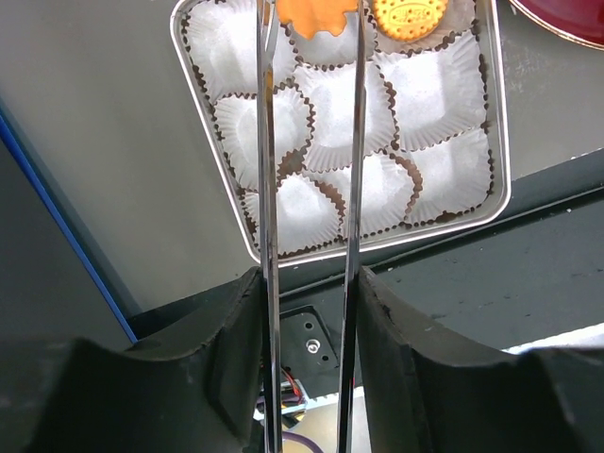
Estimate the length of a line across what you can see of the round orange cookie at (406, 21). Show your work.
Physical span ≈ 4.1 cm
Endpoints: (377, 21), (440, 21)
Apparent span = 440 - 377 = 63 px
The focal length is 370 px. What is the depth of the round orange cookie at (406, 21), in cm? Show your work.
Distance = focal length · physical span / apparent span = 370 · 4.1 / 63 = 24.1 cm
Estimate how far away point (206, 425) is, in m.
0.07
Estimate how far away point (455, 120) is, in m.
0.25
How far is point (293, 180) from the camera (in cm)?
27.1
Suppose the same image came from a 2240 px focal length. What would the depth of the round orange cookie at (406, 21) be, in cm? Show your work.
Distance = focal length · physical span / apparent span = 2240 · 4.1 / 63 = 145.8 cm
